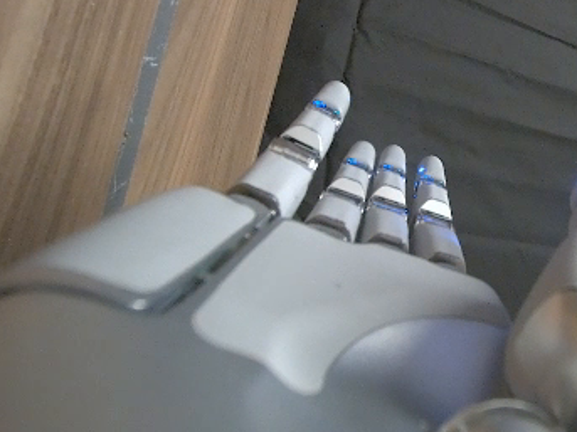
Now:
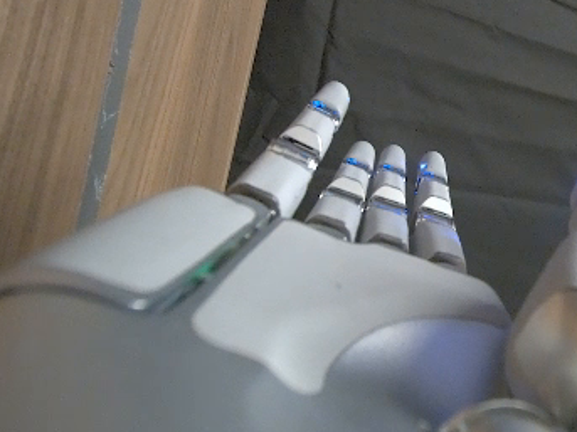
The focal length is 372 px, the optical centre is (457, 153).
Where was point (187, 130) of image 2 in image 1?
[199, 185]
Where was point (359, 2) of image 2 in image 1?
[375, 48]
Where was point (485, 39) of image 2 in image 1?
[499, 82]
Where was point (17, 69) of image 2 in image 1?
[27, 153]
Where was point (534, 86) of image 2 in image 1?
[548, 129]
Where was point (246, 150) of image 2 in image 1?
hidden
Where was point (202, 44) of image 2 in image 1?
[219, 100]
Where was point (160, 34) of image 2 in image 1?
[177, 97]
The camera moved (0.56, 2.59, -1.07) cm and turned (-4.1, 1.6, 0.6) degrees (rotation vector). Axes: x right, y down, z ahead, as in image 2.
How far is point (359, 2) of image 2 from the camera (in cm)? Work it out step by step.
Same point in image 1: (375, 48)
Lens distortion: small, but non-square pixels can throw off triangulation
Depth by eye ≈ 60.5 cm
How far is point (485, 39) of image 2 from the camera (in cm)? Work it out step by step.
Same point in image 1: (499, 82)
Lens distortion: small, but non-square pixels can throw off triangulation
Depth by eye ≈ 69.4 cm
